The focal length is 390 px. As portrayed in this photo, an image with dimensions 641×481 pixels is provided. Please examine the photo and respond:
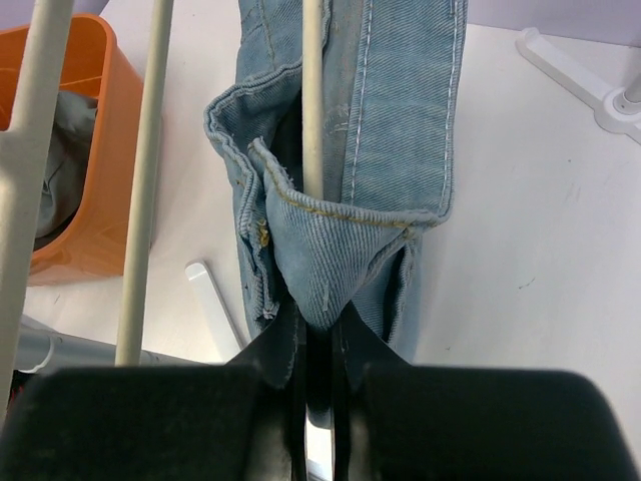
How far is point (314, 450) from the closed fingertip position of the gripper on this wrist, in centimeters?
40.5

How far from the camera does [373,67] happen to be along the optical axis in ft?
0.472

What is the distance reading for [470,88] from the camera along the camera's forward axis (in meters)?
0.605

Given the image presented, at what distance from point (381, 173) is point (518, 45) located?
2.040 ft

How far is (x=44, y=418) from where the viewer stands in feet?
0.103

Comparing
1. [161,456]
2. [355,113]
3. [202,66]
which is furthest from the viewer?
[202,66]

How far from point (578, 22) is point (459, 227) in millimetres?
369

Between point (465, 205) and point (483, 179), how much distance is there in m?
0.048

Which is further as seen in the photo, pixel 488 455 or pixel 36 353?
pixel 36 353

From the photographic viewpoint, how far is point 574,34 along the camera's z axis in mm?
599

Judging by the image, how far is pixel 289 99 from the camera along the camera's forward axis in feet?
0.532

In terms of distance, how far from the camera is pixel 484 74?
0.608 meters

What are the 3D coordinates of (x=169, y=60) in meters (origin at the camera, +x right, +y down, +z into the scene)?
(-0.297, -0.353, 0.746)

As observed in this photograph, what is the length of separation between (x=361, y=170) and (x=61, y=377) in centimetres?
11.4

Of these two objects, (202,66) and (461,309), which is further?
(202,66)

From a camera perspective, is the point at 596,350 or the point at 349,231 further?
the point at 596,350

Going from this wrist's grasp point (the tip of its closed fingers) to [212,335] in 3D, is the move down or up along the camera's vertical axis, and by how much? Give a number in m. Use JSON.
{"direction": "down", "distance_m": 0.104}

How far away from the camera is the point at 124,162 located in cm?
54.8

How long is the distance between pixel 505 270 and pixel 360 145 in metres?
0.438

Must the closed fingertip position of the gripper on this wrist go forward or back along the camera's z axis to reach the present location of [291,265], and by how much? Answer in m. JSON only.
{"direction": "back", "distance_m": 0.037}

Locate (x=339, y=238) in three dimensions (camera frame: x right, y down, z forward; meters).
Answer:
(0.004, -0.002, 0.109)

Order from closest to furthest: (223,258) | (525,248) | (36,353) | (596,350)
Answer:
(36,353), (596,350), (525,248), (223,258)

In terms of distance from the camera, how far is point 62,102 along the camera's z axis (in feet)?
1.638

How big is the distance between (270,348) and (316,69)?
0.327 feet

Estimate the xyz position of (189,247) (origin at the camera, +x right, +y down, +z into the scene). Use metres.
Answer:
(-0.208, 0.003, 0.606)

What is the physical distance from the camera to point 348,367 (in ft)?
0.252

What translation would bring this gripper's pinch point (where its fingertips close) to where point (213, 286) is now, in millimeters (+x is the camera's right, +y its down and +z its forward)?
(-156, 39, 410)
